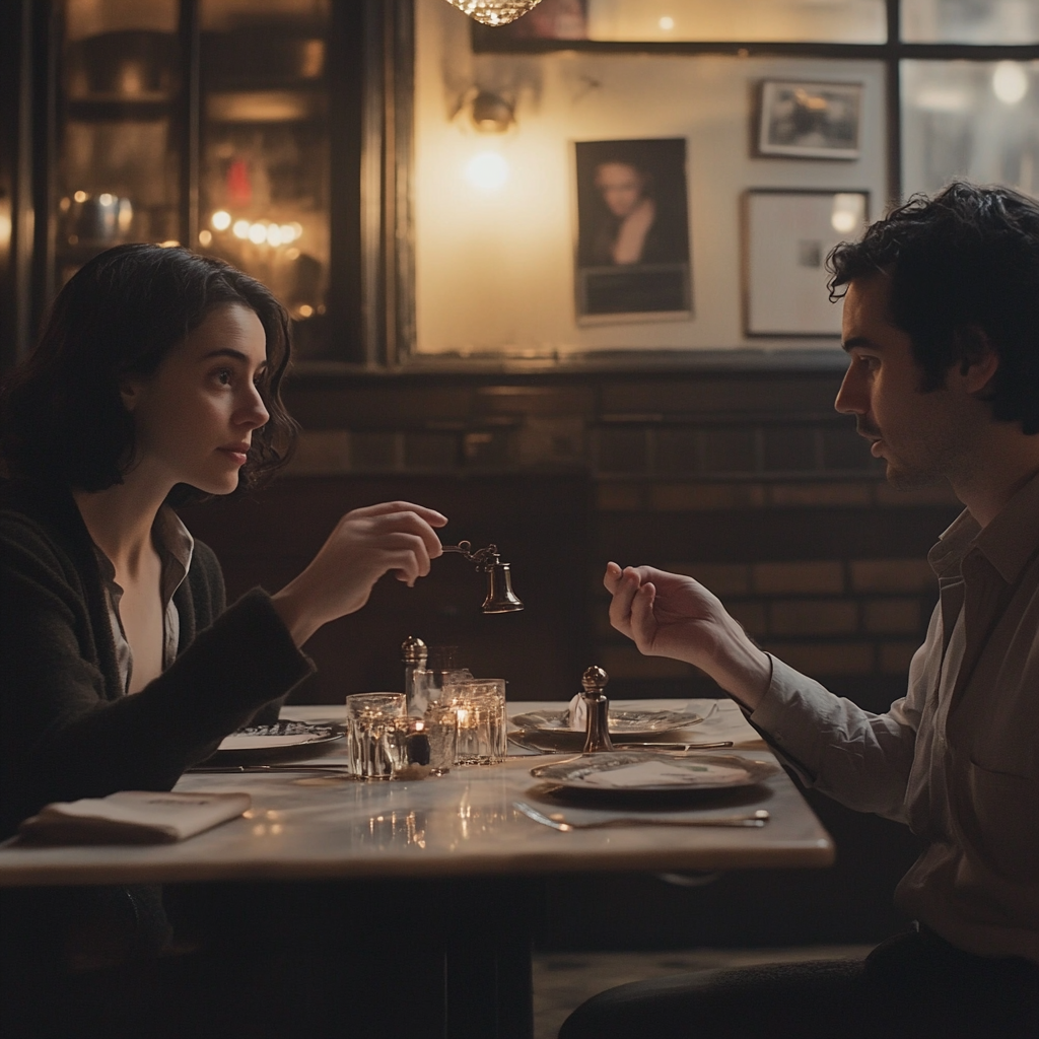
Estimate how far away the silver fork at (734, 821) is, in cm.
115.2
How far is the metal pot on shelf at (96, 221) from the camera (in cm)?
406.2
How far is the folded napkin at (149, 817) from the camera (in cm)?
112.1
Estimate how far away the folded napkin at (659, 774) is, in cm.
131.4
